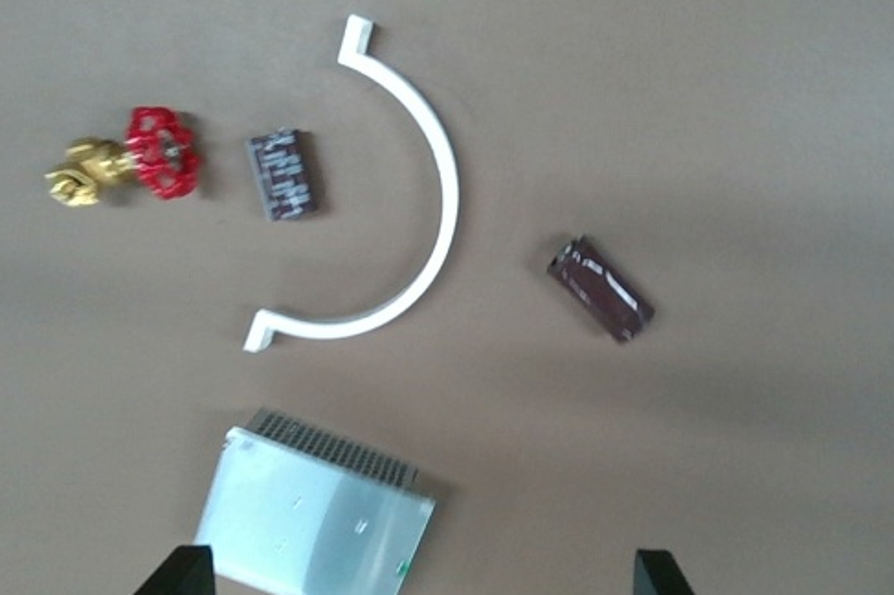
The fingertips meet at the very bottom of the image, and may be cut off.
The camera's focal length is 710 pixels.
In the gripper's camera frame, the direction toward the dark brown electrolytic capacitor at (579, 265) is up.
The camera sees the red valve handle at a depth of 37.6 cm.
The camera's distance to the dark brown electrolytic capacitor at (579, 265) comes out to 41.0 cm.
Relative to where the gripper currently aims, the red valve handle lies 15.5 cm to the left and 13.7 cm up.
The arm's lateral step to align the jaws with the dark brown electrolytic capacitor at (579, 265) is 7.4 cm to the right.
